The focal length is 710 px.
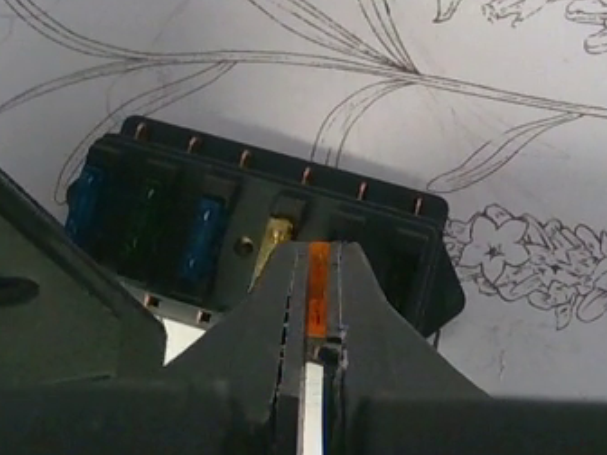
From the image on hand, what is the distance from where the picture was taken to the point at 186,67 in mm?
207

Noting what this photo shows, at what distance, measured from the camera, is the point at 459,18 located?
7.74 inches

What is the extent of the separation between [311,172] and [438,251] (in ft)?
0.13

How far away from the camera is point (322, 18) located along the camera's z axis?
0.20 m

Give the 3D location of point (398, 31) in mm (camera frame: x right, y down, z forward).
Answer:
(27, -56, 199)

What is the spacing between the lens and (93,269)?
13.7 centimetres

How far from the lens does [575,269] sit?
0.632 feet

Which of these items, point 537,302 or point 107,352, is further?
point 537,302

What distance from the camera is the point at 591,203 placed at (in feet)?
0.63

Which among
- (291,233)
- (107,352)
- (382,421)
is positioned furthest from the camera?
(291,233)

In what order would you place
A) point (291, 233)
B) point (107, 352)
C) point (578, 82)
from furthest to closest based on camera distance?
1. point (578, 82)
2. point (291, 233)
3. point (107, 352)

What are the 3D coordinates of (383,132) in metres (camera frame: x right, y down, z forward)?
(0.023, -0.027, 0.199)

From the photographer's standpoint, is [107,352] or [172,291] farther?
[172,291]

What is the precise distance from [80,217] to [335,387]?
11.3cm

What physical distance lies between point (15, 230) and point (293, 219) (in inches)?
2.66

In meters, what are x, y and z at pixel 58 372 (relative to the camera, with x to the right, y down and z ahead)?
(-0.047, 0.027, 0.139)

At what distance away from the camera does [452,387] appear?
7.9 centimetres

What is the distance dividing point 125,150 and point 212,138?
0.03m

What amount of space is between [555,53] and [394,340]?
132mm

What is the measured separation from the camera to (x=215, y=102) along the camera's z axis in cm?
20.5

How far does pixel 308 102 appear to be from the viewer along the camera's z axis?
0.20 meters

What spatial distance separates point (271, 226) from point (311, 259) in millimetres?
40

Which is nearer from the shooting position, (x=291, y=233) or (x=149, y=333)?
(x=149, y=333)
